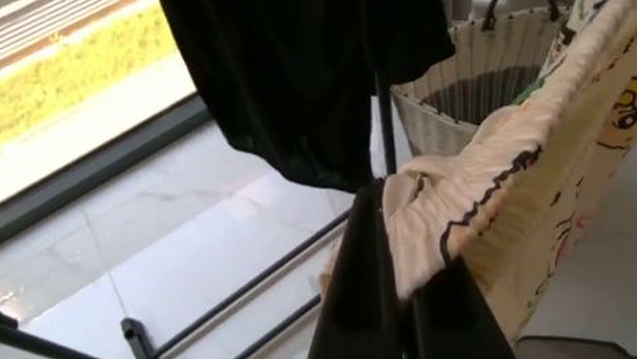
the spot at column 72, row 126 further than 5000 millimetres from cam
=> No
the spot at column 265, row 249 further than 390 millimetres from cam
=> Yes
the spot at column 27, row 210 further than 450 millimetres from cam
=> Yes
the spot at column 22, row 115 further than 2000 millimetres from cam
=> Yes
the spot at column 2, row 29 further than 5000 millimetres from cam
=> No
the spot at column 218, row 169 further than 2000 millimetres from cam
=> No
